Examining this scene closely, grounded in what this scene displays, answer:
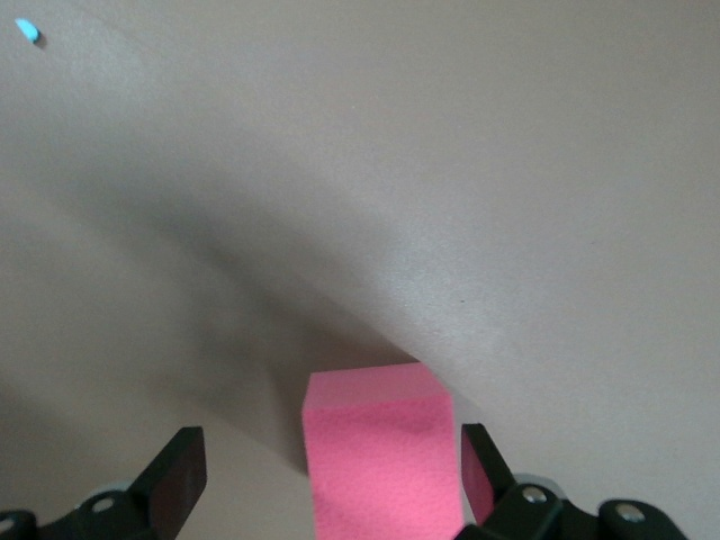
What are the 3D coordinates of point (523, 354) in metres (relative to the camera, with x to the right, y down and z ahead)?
(0.085, 0.044, 0.229)

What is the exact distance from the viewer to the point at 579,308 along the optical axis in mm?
230

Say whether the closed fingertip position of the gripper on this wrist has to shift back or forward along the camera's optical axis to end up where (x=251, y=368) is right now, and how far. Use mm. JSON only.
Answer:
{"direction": "forward", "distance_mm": 59}

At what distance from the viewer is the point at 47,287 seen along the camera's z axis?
0.22m

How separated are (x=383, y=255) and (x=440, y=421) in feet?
0.29

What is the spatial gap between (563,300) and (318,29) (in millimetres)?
188

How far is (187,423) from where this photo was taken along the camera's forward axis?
0.726 ft

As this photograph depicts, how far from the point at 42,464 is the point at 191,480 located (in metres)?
0.14

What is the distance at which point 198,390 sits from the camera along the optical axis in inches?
8.71

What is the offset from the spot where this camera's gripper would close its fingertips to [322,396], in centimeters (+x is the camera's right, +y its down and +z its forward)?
(-0.6, -0.7, 1.9)

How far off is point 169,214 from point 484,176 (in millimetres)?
162

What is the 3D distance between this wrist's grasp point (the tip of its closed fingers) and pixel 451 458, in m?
0.05

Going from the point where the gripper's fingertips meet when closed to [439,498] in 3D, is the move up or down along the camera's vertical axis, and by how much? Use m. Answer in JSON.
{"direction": "down", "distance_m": 0.029}

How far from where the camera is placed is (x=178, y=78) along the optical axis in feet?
0.71

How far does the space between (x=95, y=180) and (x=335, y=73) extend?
132 millimetres

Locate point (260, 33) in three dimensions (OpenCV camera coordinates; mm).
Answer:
(-51, -120, 217)

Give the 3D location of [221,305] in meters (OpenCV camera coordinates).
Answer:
(-0.072, 0.017, 0.220)

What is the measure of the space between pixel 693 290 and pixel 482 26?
180 millimetres

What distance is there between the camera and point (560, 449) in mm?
232

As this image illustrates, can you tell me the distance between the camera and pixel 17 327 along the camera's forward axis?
21.6cm

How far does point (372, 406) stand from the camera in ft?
0.55

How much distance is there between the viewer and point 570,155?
227mm
